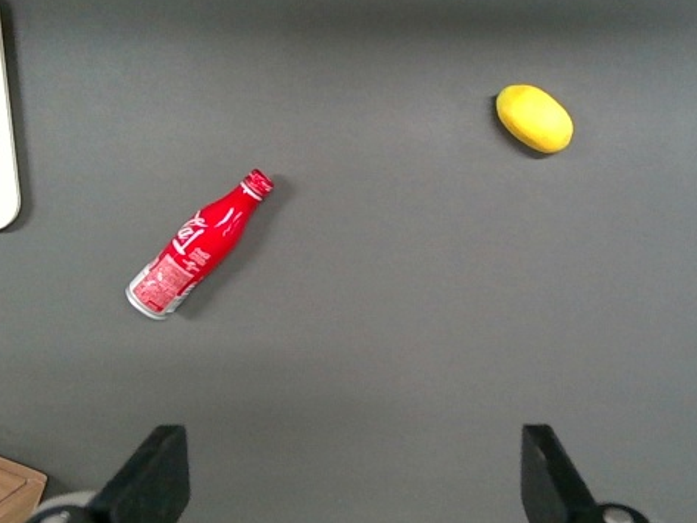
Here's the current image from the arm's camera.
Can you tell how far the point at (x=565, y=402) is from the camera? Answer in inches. 24.1 in
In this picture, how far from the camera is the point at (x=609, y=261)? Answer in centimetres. 58.1 cm
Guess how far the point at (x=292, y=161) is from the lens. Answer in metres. 0.581 m
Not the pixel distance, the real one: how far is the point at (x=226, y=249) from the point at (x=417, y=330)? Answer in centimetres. 20.9 cm
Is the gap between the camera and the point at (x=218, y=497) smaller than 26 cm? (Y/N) N
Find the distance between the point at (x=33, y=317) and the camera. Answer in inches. 24.5 in
